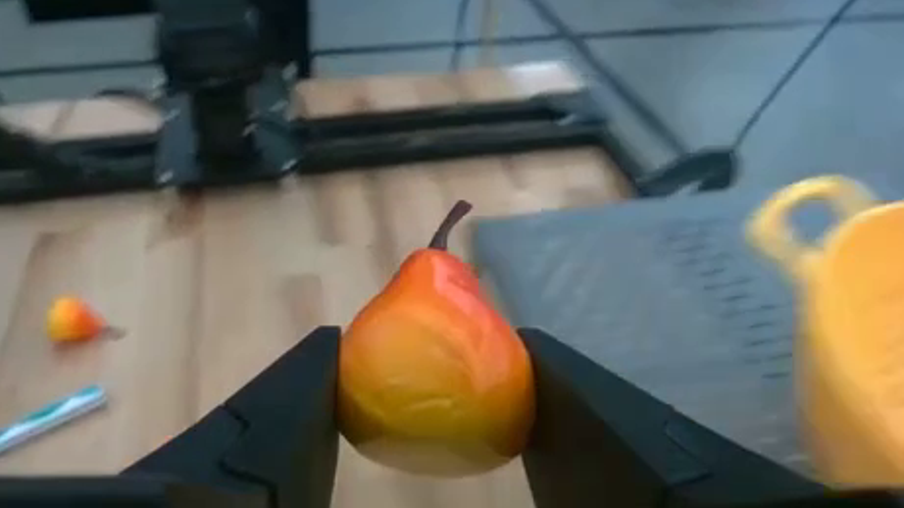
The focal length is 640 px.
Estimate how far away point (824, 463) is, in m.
0.178
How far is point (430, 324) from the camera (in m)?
0.093
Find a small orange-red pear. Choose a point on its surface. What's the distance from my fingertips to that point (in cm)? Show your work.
Where the fingertips would meet: at (440, 352), depth ≈ 10.9 cm
Small orange-red pear: at (432, 367), depth ≈ 9.0 cm
Ahead = object depth - fingertip depth = 9.0 - 10.9 = -1.9 cm
Right of the fingertips ≈ -0.3 cm
Down from the fingertips ≈ -0.1 cm
Total distance = √(ahead² + right² + down²) = √((-1.9)² + (-0.3)² + (-0.1)²) = 1.9 cm
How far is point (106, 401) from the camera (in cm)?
41.2
